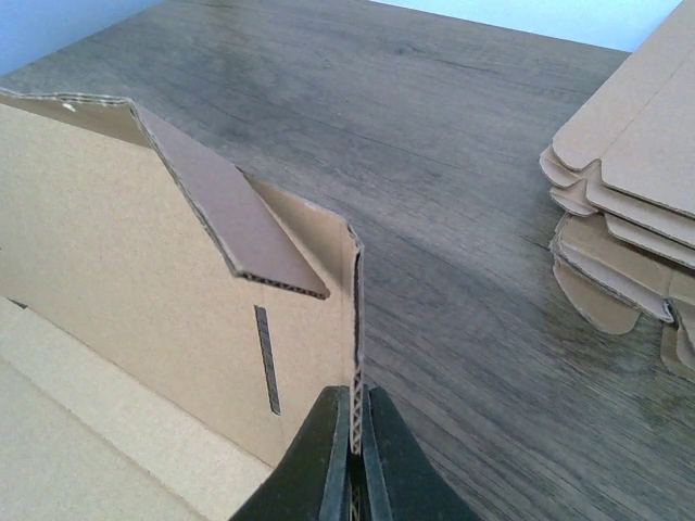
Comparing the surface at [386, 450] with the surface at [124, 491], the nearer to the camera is the surface at [386, 450].
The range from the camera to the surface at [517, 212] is 27.1cm.
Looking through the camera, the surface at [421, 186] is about 29.5cm away.
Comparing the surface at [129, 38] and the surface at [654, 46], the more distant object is the surface at [129, 38].
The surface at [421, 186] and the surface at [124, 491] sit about 24.1cm from each other.
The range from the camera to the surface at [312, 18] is 49.8cm.
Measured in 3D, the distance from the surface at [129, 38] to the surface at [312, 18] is 22.8cm.
